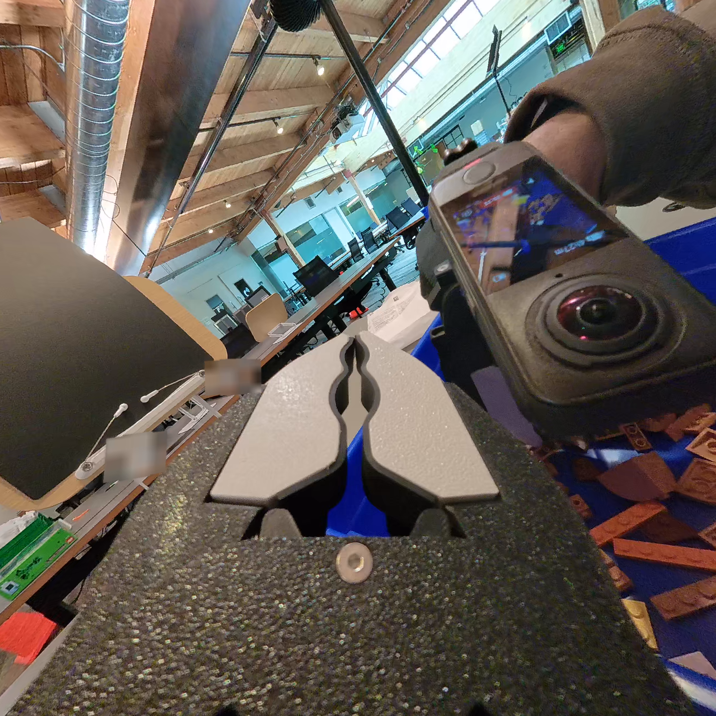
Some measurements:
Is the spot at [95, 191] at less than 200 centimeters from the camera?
Nope.
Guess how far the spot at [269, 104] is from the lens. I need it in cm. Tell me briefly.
The range from the camera to the spot at [269, 104] is 443.2 centimeters.
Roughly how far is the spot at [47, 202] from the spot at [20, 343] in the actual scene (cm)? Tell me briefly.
Measured point to point, the spot at [47, 202] and the spot at [20, 343] are 464.0 centimeters apart.
